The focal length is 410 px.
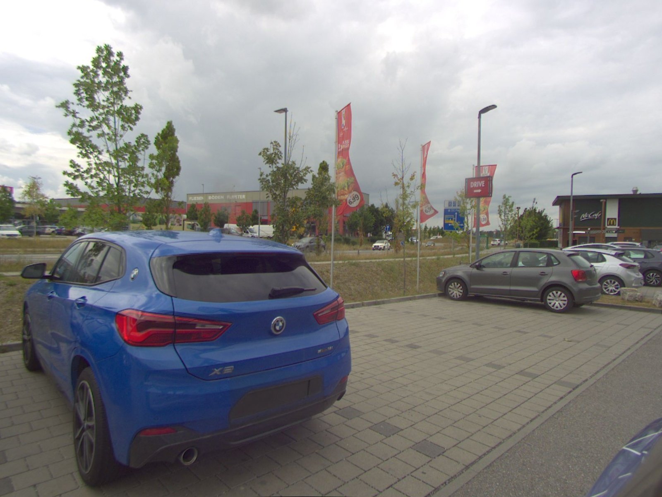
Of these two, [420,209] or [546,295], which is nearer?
[546,295]

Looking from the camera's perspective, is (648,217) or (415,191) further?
(648,217)

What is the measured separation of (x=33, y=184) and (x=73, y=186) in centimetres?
2859

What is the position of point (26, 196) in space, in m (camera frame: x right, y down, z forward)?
(-24.24, -3.94, 31.22)

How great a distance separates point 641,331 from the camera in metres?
7.55

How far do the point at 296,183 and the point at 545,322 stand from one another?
864 centimetres

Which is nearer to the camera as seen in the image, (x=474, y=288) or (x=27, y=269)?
(x=27, y=269)

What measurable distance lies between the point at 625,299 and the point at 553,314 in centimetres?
373

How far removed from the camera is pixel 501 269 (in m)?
10.7

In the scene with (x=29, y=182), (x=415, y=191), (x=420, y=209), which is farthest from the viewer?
(x=29, y=182)

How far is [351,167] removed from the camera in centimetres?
1524

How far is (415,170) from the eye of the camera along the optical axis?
62.6ft

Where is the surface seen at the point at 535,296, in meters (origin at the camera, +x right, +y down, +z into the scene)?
(4.88, 1.10, 10.16)

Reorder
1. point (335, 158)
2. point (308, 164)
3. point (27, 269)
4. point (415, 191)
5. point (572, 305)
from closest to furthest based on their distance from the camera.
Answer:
1. point (27, 269)
2. point (572, 305)
3. point (308, 164)
4. point (335, 158)
5. point (415, 191)

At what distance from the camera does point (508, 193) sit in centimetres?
2962

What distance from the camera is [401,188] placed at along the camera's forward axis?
19.6 meters

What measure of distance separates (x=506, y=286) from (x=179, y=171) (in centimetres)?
1507

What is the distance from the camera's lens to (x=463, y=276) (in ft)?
37.6

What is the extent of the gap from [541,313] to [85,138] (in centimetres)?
1077

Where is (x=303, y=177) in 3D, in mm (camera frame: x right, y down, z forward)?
(-930, -2260, 13434)

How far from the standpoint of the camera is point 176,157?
63.4ft

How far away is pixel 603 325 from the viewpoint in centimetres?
807

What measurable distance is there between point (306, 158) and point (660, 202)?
78764mm
